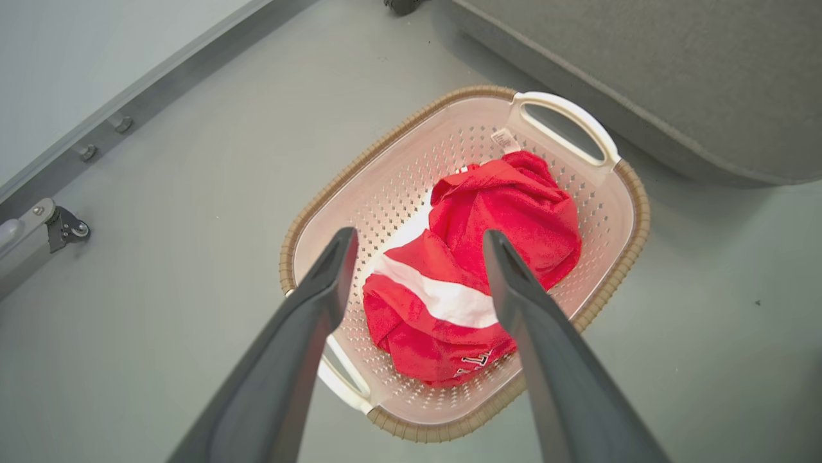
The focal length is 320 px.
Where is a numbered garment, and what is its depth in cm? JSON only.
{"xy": [435, 326], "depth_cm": 28.7}
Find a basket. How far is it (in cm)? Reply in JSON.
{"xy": [375, 195], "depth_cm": 35.1}
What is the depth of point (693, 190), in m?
0.394
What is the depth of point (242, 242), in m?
0.475
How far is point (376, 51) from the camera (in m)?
0.580
